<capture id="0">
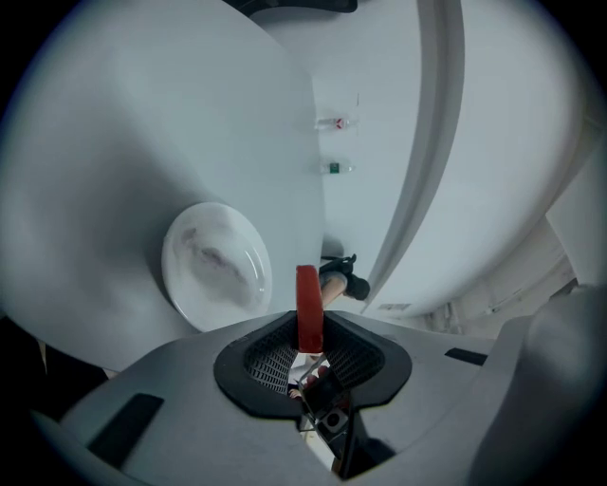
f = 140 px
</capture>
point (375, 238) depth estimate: 126cm.
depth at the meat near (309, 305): 9cm.
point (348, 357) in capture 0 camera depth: 7cm.
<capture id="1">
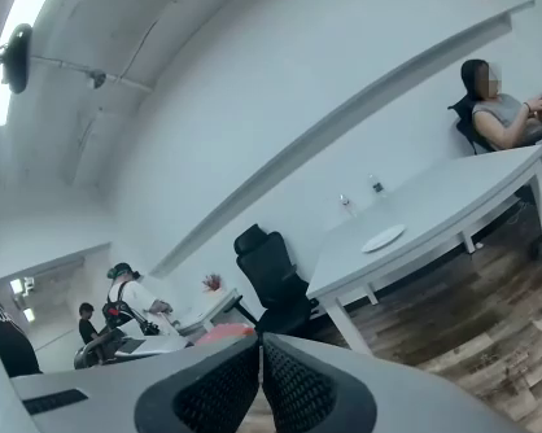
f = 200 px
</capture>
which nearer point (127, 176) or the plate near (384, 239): The plate near (384, 239).
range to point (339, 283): 61cm.
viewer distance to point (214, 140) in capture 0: 10cm.
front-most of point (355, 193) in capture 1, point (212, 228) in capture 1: Point (355, 193) in capture 1.
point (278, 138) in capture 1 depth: 146cm.
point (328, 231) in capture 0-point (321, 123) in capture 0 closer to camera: Point (321, 123) in capture 0.
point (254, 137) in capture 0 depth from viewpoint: 17cm.
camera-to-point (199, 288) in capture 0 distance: 9cm.
